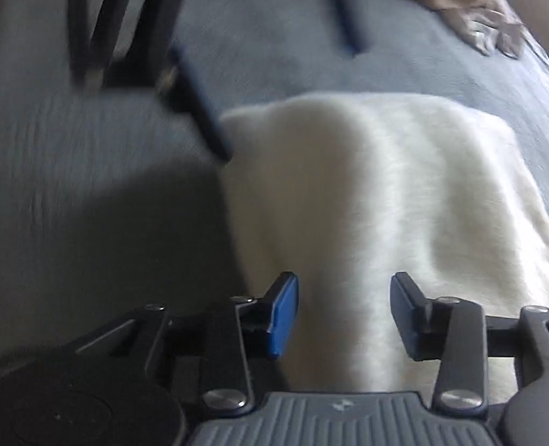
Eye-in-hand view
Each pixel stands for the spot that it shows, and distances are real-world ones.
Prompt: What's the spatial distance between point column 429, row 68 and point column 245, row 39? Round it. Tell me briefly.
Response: About 0.25 metres, straight-line.

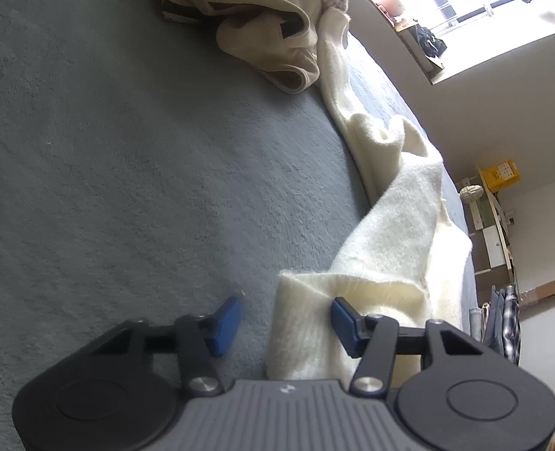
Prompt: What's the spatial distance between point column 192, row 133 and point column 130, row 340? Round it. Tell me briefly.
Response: About 0.15 metres, straight-line.

